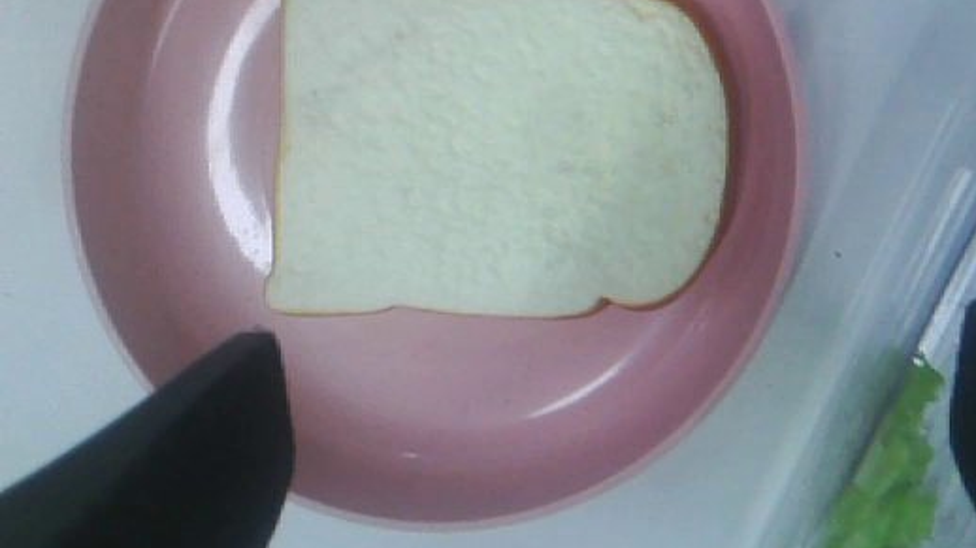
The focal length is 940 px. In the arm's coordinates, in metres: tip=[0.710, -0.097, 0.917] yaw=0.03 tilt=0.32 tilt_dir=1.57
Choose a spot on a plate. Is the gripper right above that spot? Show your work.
Plate: at (434, 419)
Where the gripper would land: (586, 226)
Offset right in the image: about -0.046 m
Offset up in the image: about -0.063 m
Image right, in the arm's axes = (cos(yaw), sin(yaw)) = (cos(0.03), sin(0.03)) = (1.000, 0.030)
Image up, in the arm's axes = (-sin(yaw), cos(yaw)) = (-0.030, 1.000)
Move = offset right * image right + offset up * image up = -0.046 * (1.000, 0.030) + (-0.063) * (-0.030, 1.000) = (-0.044, -0.064) m
New position = tip + move = (0.710, -0.097) + (-0.044, -0.064) = (0.666, -0.161) m
Length of the move = sqrt((-0.044)^2 + (-0.064)^2) = 0.078 m
Lined up (within 0.02 m)? 0.078 >= 0.02, so no
